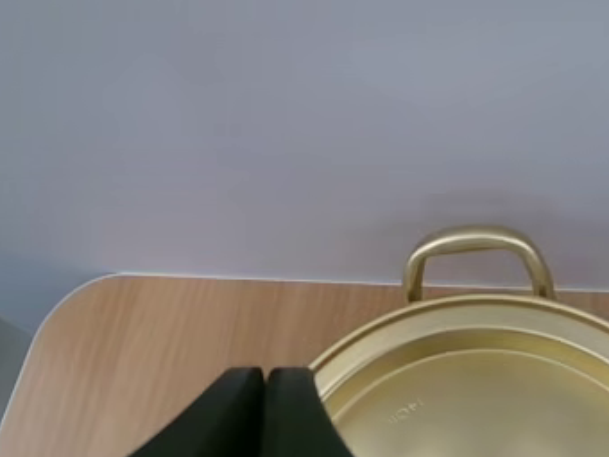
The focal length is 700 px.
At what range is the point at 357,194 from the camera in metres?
0.278

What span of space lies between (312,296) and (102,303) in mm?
123

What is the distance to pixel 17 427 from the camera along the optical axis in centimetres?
37.4

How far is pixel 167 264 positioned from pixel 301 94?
0.590 feet

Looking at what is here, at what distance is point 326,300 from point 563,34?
0.661ft

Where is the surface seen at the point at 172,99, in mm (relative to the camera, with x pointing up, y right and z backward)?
(44, -45, -240)

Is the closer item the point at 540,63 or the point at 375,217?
the point at 540,63

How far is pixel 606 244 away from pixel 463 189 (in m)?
0.069

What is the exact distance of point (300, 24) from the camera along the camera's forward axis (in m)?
0.196

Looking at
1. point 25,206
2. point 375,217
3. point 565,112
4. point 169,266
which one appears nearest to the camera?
point 565,112

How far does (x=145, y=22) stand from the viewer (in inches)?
8.11

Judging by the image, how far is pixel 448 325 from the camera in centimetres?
23.8

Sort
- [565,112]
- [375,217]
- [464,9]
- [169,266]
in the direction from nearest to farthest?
[464,9], [565,112], [375,217], [169,266]

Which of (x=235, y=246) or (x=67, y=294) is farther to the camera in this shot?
(x=67, y=294)

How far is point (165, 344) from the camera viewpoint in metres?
0.370

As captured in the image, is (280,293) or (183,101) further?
(280,293)

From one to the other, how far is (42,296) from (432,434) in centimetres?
31.3

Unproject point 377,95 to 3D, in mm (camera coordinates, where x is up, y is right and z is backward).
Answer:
(42, 23, -220)

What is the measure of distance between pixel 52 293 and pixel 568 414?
337 millimetres

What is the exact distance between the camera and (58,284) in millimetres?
436

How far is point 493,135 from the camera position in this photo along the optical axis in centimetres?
22.7

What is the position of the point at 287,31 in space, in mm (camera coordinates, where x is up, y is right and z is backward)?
(56, -5, -200)

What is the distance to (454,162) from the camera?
0.807ft
